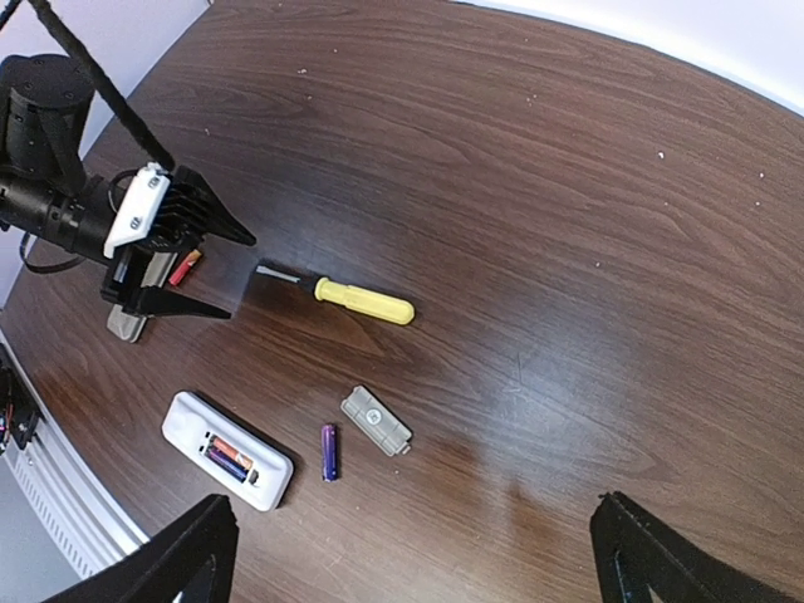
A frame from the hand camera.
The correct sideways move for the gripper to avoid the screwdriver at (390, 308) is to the right.
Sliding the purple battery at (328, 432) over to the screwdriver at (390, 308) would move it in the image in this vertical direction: up.
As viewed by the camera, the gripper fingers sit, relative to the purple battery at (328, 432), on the right.
